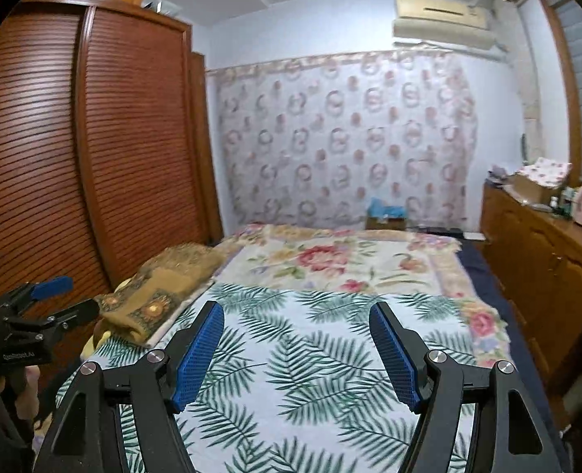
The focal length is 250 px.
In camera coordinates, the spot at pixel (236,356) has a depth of 15 in.
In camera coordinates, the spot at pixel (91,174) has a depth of 29 in.
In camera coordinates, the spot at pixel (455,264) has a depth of 42 in.
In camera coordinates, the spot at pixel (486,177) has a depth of 65 in.
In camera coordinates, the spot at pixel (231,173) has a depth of 91 in.
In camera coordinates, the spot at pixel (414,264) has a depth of 44 in.
